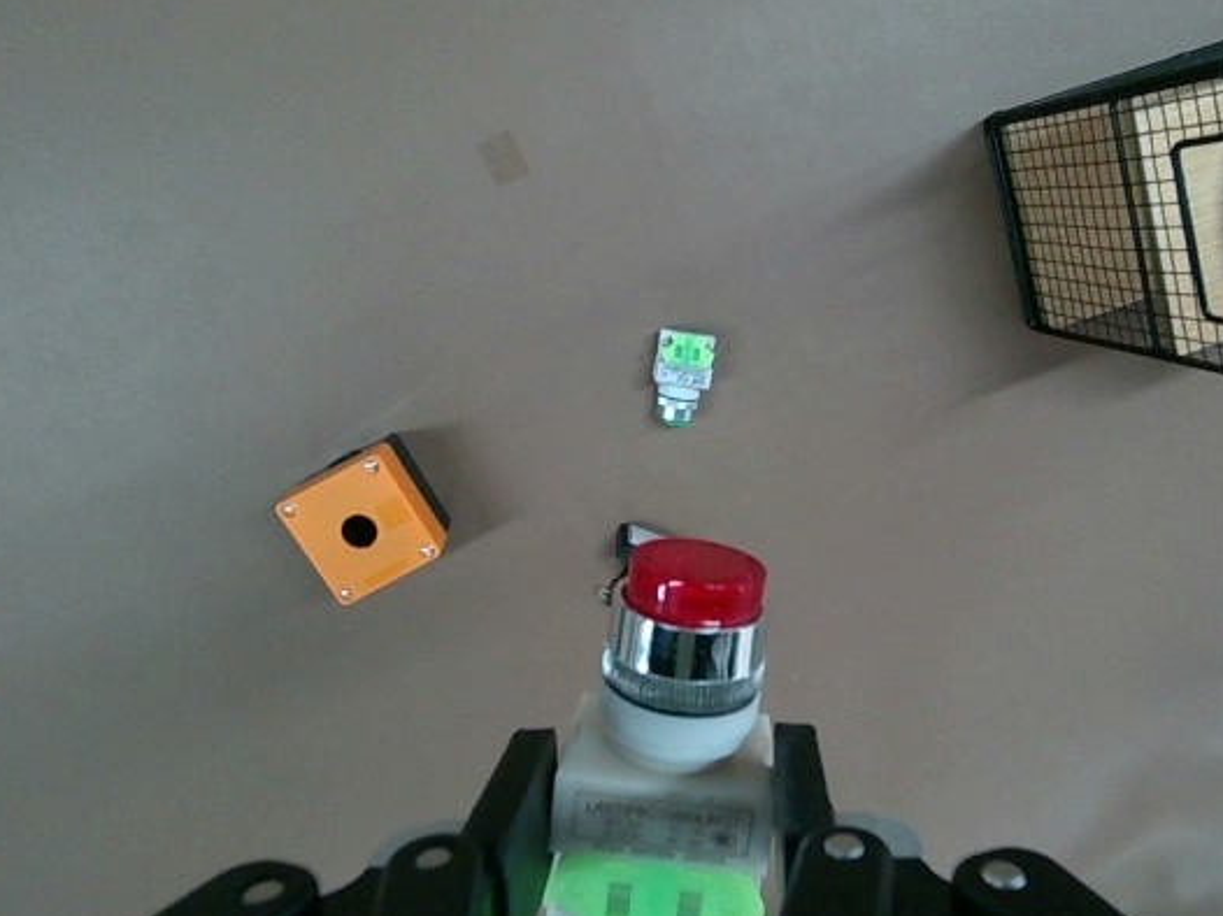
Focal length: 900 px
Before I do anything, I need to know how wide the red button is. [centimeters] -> 2.3
